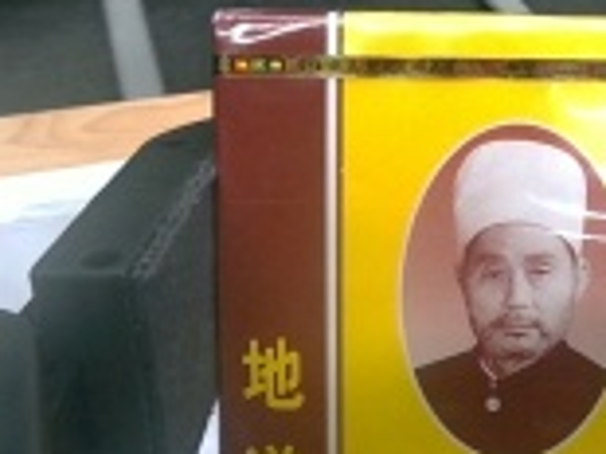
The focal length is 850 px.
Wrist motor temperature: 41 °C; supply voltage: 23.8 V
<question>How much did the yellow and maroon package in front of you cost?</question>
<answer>I can't tell its price from the photo.</answer>
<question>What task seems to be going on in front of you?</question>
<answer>Possibly handling a yellow and maroon package</answer>
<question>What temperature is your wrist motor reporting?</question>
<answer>My wrist motor is reporting 41 °C.</answer>
<question>Straight-line distance, the point at 318,330 to the point at 588,33 in centimeters? Round it.</question>
<answer>The point at 318,330 and the point at 588,33 sit about 4 centimetres from each other.</answer>
<question>How far from the camera would you say the box at pixel 514,342 is in centimeters? Round it.</question>
<answer>The photo places the box at pixel 514,342 at a depth of 9 centimetres.</answer>
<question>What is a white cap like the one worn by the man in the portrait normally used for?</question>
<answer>Covering the head</answer>
<question>I'm wondering how far the point at 338,158 is from the box at pixel 514,342. (Unit: centimeters) Round it.</question>
<answer>The distance from the box at pixel 514,342 to the point at 338,158 is 3 centimetres.</answer>
<question>From where this photo was taken, how far away is the point at 365,299 in centimeters? Round it.</question>
<answer>The estimated depth of the point at 365,299 from the camera is 9 centimetres.</answer>
